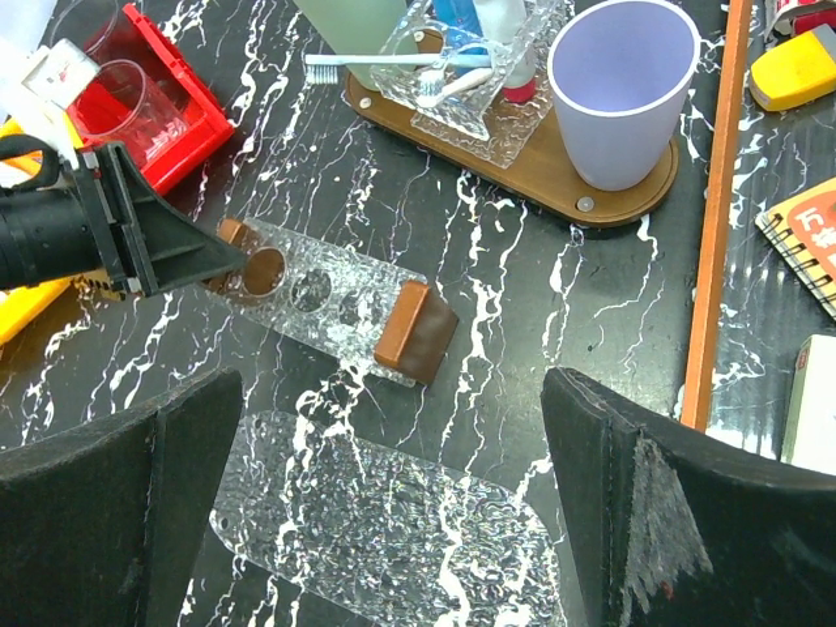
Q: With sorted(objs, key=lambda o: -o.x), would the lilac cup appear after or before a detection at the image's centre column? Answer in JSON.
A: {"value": "before"}
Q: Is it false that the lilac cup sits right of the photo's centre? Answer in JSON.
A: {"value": "no"}
